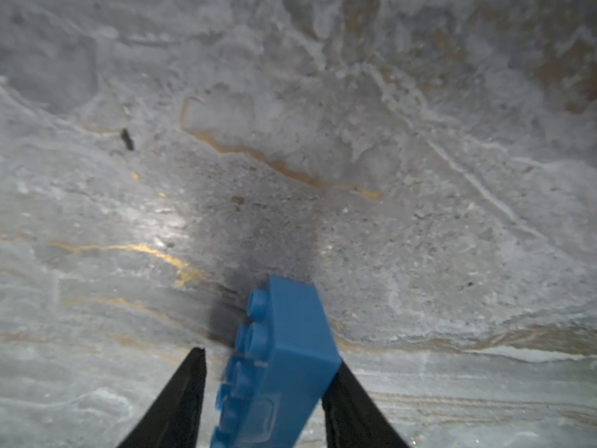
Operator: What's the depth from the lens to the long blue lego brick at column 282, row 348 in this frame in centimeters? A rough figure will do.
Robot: 7 cm
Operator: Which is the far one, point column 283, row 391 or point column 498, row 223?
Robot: Point column 498, row 223
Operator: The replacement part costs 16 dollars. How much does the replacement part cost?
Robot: 16 dollars
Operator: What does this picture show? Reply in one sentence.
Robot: A blue toy building brick with studs is between the dark fingers of a gripper, above a grey, marbled stone-like surface with golden-brown veins.
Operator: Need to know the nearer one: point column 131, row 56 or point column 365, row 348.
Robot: Point column 131, row 56
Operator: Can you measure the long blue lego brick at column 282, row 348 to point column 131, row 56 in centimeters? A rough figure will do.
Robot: 9 cm
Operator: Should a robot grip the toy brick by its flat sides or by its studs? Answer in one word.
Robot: Sides
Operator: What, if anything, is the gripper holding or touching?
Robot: It appears to be holding a blue studded toy brick.
